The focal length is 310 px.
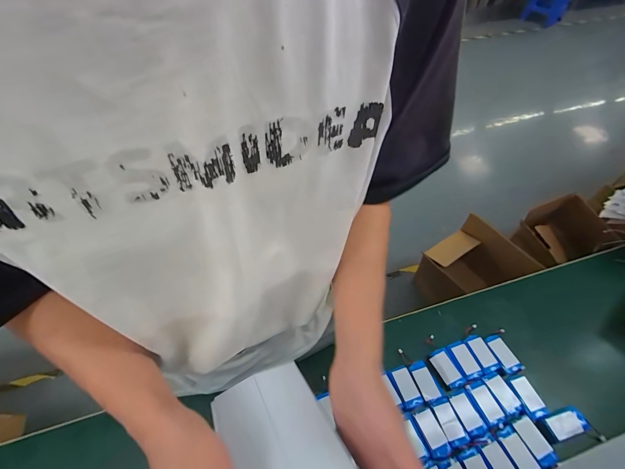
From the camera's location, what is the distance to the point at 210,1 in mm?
145

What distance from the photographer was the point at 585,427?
49.6 centimetres

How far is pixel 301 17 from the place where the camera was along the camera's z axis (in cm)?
17.0

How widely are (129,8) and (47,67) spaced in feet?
0.15

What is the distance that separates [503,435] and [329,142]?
54.9cm

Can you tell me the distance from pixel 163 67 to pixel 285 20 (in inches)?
2.75

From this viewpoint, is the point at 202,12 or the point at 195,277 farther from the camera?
the point at 195,277

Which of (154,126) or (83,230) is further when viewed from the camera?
(83,230)

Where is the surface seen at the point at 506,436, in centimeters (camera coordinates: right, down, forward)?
(30.8, 32.0, 48.5)

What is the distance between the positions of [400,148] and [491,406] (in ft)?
1.54

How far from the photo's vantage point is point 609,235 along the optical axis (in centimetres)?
102.8

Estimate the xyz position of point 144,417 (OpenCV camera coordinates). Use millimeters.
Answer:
(-146, 158, 264)

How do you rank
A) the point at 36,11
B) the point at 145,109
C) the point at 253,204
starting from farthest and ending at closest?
the point at 253,204 → the point at 145,109 → the point at 36,11

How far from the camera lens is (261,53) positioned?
0.17 metres

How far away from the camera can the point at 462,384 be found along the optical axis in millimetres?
537

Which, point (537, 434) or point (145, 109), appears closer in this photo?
point (145, 109)

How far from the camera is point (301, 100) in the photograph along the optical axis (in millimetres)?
201

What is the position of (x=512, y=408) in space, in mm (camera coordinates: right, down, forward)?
(334, 290, 510)

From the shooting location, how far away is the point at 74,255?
203 millimetres

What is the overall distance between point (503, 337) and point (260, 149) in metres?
0.61

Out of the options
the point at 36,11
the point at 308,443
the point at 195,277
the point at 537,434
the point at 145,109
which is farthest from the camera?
the point at 537,434

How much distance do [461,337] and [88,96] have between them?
0.66 metres

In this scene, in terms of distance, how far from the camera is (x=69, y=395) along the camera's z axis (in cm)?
139.9
